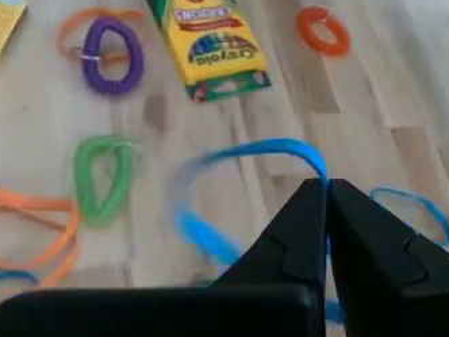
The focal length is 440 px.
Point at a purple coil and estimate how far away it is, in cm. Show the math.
Pixel: (112, 87)
Endpoints: (83, 56), (142, 56)
Span in pixels = 142 − 83 = 59 px
True span ≈ 4.1 cm
Distance = focal length × true span ÷ span in pixels = 440 × 4.1 ÷ 59 = 30.6 cm
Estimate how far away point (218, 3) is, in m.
0.381
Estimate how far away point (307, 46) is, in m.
0.408
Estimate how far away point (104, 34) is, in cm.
33.3
